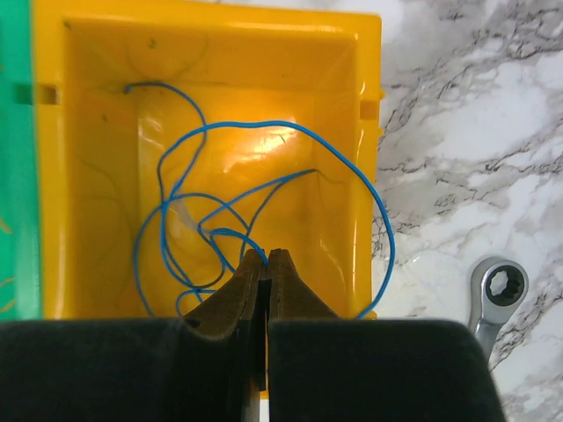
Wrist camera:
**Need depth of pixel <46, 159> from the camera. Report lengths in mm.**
116 millimetres.

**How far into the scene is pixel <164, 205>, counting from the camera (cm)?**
Estimated at 19.5 centimetres.

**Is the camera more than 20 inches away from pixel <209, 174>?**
no

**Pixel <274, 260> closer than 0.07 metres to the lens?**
no

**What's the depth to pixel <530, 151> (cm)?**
The camera is 21.7 centimetres from pixel <530, 151>.

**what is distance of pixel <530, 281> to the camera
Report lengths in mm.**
About 225 millimetres.

